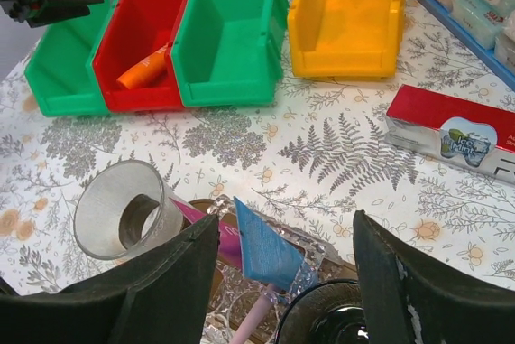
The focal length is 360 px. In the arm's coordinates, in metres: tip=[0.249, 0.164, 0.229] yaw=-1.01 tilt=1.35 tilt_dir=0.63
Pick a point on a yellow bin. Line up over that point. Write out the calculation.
Yellow bin: at (345, 13)
Spot straight below the gripper: (350, 295)
Offset right in the image ~ 0.023 m
Offset up in the image ~ 0.361 m
Image right, in the arm's axes = (cos(yaw), sin(yaw)) = (cos(-1.01), sin(-1.01)) = (0.532, -0.847)
Image up, in the arm's axes = (-sin(yaw), cos(yaw)) = (0.847, 0.532)
Move = offset right * image right + offset up * image up = 0.023 * (0.532, -0.847) + 0.361 * (0.847, 0.532) = (0.318, 0.173) m
Target = tip + move = (0.249, 0.164) + (0.318, 0.173) = (0.567, 0.337) m
Length of the move = sqrt(0.318**2 + 0.173**2) = 0.362 m
Lined up to begin with (within 0.02 m)? 0.362 >= 0.02, so no
